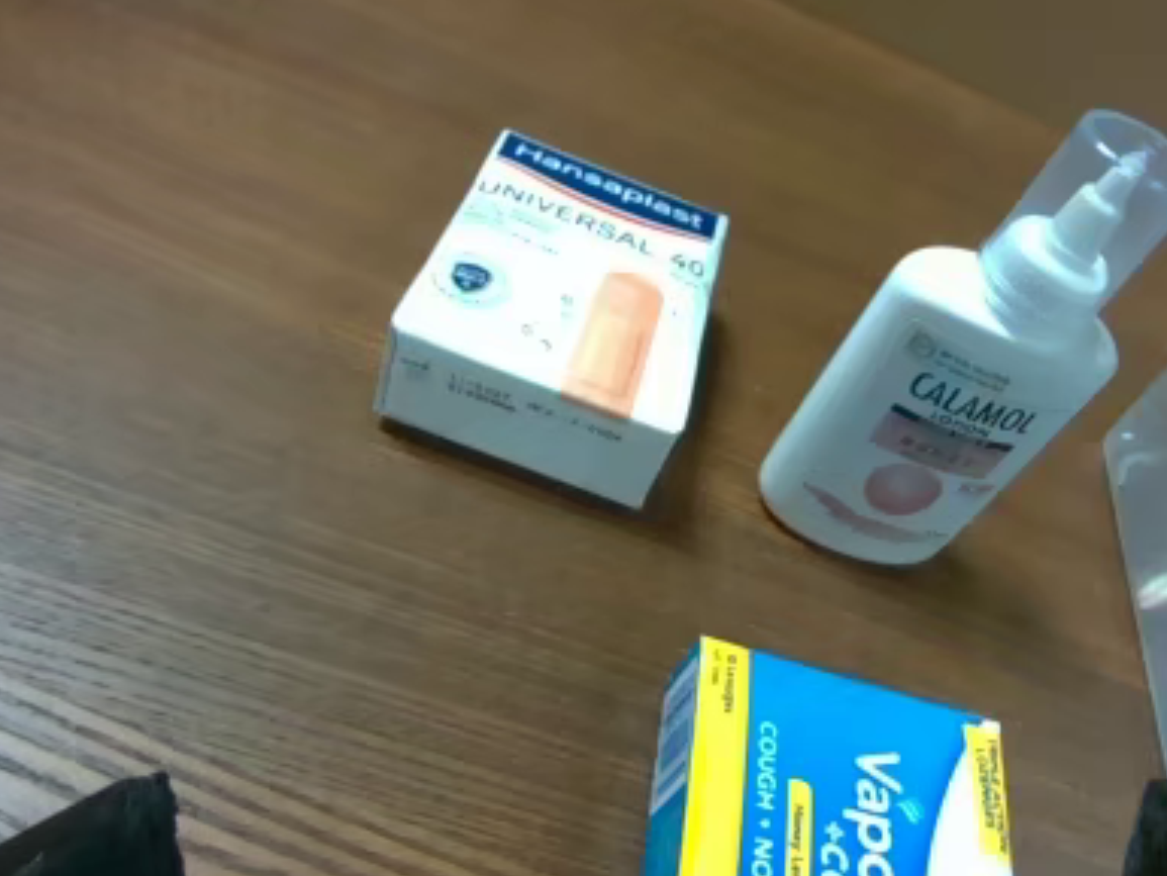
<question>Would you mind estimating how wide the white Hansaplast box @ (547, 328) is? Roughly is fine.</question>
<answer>8 cm</answer>
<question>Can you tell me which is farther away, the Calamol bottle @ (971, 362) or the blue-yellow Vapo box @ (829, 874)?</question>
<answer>the Calamol bottle</answer>
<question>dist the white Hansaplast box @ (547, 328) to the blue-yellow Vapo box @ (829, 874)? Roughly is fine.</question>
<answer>15 cm</answer>
